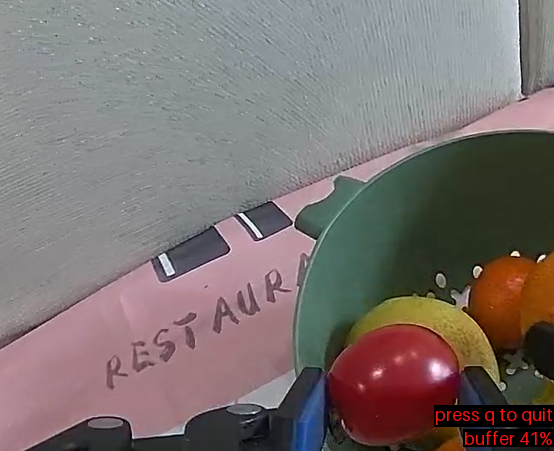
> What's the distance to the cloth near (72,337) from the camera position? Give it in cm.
Close to 34.6 centimeters.
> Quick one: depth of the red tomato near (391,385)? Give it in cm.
I'd estimate 13.6 centimeters.
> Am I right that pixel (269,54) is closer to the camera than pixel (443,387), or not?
no
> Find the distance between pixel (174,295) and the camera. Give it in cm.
34.5 centimeters.
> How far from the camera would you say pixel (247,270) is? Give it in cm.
The depth is 34.9 centimeters.
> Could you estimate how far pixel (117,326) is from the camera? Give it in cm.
34.1 centimeters.
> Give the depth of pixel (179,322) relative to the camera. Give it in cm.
Maybe 33.5 centimeters.
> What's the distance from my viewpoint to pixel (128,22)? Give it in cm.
It's 32.4 centimeters away.
